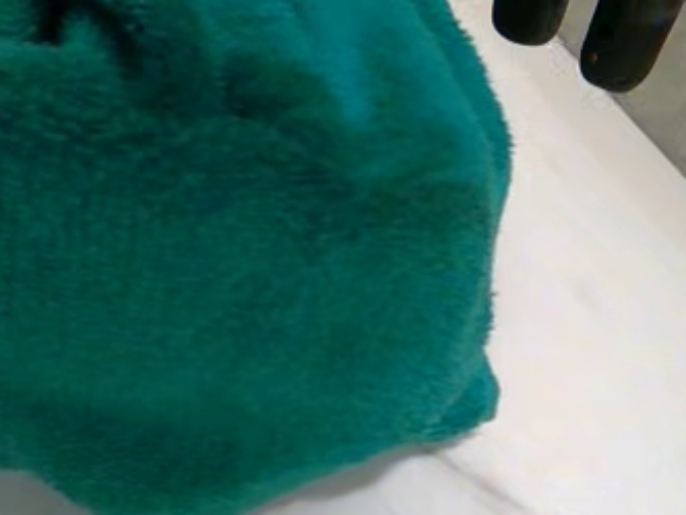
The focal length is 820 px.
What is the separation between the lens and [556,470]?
270 millimetres

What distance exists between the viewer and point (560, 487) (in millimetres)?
266

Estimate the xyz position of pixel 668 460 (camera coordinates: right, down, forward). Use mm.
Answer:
(124, 78, 322)

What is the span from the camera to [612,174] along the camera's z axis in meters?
0.538

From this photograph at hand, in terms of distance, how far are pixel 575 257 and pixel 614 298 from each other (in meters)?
0.026

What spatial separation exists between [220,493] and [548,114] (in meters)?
0.421

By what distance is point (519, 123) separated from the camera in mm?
486

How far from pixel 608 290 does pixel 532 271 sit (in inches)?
2.38

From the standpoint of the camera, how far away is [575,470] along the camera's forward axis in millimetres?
277

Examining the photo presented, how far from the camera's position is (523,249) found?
0.367 m

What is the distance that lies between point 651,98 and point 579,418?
1.525ft

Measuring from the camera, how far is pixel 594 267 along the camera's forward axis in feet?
1.336

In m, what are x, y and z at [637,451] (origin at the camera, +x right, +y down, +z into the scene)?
(0.109, 0.073, 0.312)

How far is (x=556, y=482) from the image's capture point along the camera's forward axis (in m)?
0.266

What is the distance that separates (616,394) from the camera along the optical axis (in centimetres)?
33.2

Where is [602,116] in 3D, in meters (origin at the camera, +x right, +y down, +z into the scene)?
(0.195, -0.106, 0.634)
